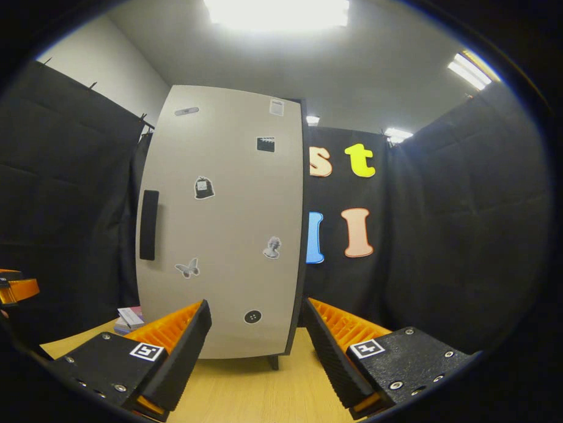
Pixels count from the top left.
I need to know: is the spot at (160, 360) nearer the camera than the spot at (393, 209) is? (Y/N) Y.
Distance of the spot at (344, 299) from the lens? 276 mm.
Looking at this photo, is the spot at (375, 163) or the spot at (379, 284) farther from where the picture was taken? The spot at (375, 163).
Distance from the spot at (375, 163) to the spot at (160, 360)? 391 mm.
The spot at (397, 252) is how far from the camera? 270 mm.
Now find how far the spot at (397, 252) is from the spot at (379, 284). 64 mm.
I want to know how far the spot at (345, 226) is from the camera. 299 mm.
